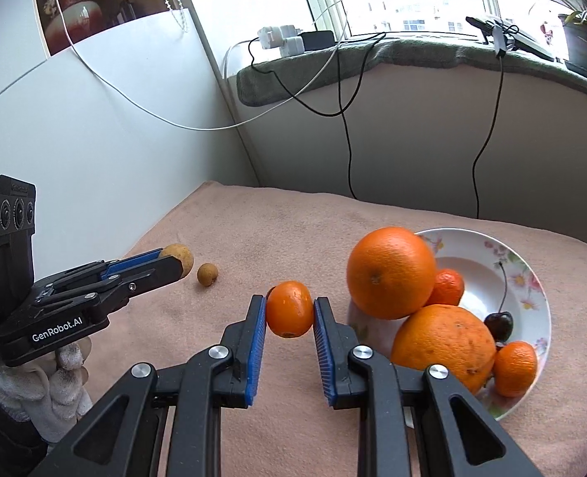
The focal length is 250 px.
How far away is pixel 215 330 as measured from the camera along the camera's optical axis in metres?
0.243

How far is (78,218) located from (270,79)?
1.367 feet

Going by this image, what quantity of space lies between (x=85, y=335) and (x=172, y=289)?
223 millimetres

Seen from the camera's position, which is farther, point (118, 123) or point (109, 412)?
point (118, 123)

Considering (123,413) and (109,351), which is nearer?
(123,413)

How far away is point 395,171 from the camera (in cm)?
41.1

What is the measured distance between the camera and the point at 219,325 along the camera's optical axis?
0.247 m

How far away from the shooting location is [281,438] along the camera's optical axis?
5.84 inches

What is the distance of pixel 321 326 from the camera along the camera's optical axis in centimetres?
9.6

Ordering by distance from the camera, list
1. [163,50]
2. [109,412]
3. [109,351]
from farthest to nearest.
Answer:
[163,50]
[109,351]
[109,412]

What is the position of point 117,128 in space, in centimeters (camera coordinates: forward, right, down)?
(31.8, -29.2, -18.5)

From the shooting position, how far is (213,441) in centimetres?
4.5

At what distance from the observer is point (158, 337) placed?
24.9cm

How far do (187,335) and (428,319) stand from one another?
0.233 meters

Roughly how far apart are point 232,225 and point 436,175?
343 millimetres

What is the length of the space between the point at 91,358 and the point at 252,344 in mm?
334

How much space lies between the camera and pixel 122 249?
37.5 cm

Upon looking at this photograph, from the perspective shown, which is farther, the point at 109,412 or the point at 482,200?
the point at 482,200

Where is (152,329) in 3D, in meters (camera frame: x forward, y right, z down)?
(0.260, -0.171, 0.110)

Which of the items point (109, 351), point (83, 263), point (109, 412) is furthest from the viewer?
point (83, 263)

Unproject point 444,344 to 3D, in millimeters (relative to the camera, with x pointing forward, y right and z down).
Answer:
(115, 85, 59)

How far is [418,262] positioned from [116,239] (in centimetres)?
44.1

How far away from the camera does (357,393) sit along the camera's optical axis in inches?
2.55
